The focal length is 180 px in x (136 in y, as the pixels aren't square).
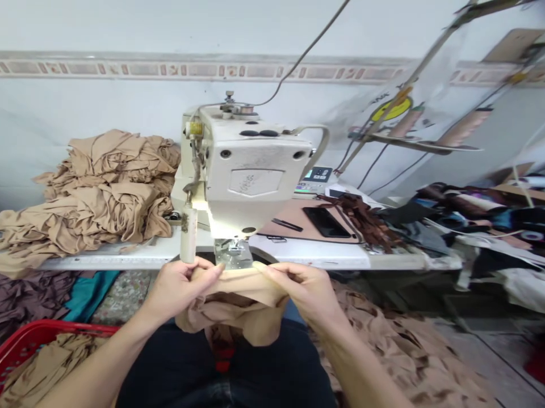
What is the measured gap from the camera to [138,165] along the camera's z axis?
0.483 m

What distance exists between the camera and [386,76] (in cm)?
78.3

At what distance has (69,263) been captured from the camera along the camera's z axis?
30.1 centimetres

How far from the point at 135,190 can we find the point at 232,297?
45.5cm

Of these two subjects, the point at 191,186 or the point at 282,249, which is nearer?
the point at 191,186

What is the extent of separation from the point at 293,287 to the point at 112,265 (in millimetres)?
419

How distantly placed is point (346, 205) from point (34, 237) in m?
0.889

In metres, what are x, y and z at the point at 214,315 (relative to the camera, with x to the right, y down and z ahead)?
(-0.125, 0.333, 0.381)

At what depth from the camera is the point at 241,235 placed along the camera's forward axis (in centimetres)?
25.2

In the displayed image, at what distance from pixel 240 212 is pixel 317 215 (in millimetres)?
917

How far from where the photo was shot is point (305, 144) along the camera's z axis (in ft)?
0.532

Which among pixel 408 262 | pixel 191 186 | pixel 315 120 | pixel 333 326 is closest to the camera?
pixel 191 186

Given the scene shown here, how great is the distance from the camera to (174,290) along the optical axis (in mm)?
219

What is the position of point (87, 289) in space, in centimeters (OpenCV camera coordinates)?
(-102.2, 66.8, 73.6)

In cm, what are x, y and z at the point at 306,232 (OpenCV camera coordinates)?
(8.9, 11.1, 58.9)

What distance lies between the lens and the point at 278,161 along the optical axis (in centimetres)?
16.3

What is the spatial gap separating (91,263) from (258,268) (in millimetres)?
413

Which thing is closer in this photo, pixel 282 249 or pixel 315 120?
pixel 282 249

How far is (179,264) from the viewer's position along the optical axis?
239mm

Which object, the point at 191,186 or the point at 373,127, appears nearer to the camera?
the point at 191,186

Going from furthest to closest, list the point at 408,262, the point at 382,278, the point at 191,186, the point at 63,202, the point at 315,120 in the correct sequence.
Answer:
1. the point at 382,278
2. the point at 315,120
3. the point at 408,262
4. the point at 63,202
5. the point at 191,186

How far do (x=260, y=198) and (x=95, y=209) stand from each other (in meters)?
0.422

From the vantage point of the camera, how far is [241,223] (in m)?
0.223
